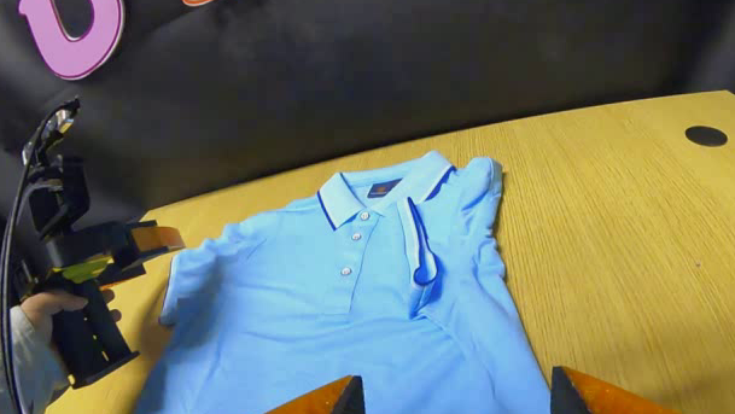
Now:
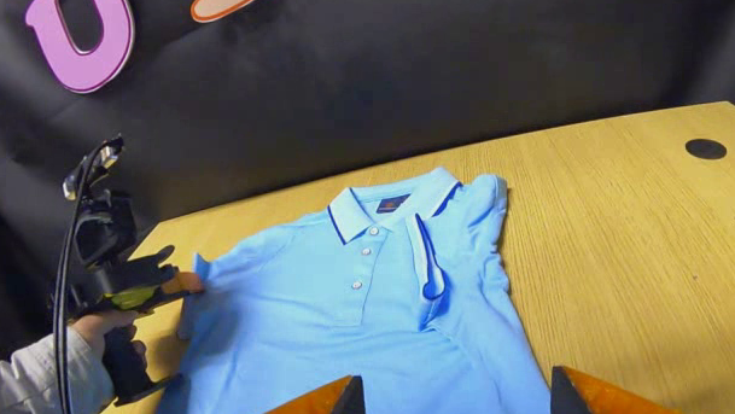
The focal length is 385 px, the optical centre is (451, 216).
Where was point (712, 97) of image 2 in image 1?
[712, 85]
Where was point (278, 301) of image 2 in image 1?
[264, 288]
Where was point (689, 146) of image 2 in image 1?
[689, 133]
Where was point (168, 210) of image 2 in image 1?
[156, 197]
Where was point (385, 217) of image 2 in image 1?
[376, 202]
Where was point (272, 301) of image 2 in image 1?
[258, 289]
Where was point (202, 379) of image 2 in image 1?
[183, 370]
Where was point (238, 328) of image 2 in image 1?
[222, 318]
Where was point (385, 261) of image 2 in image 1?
[376, 246]
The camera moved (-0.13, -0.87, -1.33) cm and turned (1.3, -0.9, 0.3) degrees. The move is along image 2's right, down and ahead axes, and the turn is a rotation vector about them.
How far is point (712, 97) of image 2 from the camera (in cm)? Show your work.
Same point in image 1: (712, 85)
Lens distortion: too large to triangulate
Depth ≈ 52.7 cm
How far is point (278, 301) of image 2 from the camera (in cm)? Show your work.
Same point in image 1: (264, 288)
Lens distortion: too large to triangulate
Depth ≈ 36.6 cm
